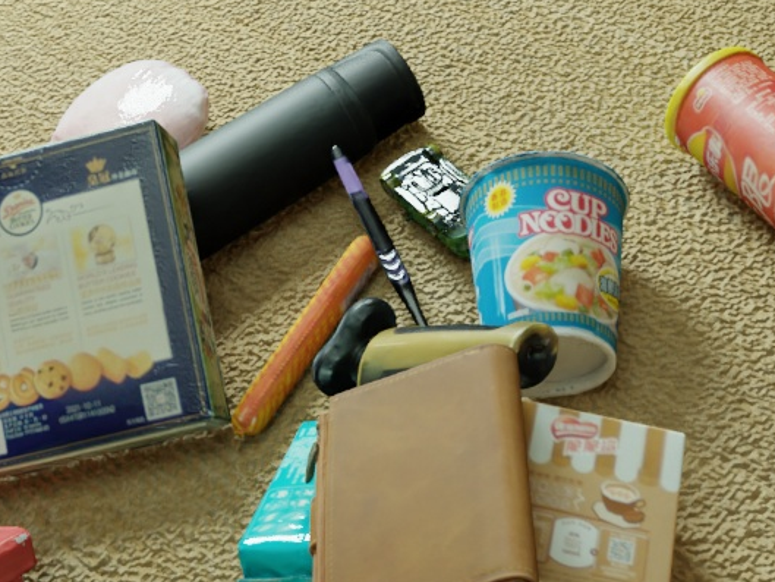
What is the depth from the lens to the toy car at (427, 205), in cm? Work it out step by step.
Opposite edges: (380, 173), (468, 249)
Actual size parallel to the image plane ~ 7.2 cm
Apparent size = sqrt((468 - 380)**2 + (249 - 173)**2) = 116 px
Focal length ~ 1340 px
Depth = focal length * actual size / apparent size = 1340 * 7.2 / 116 = 83.2 cm
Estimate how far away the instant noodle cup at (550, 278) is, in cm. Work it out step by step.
Opposite edges: (545, 152), (545, 398)
Actual size parallel to the image plane ~ 13.5 cm
Apparent size = 398 - 152 = 246 px
Depth = focal length * actual size / apparent size = 1340 * 13.5 / 246 = 73.5 cm
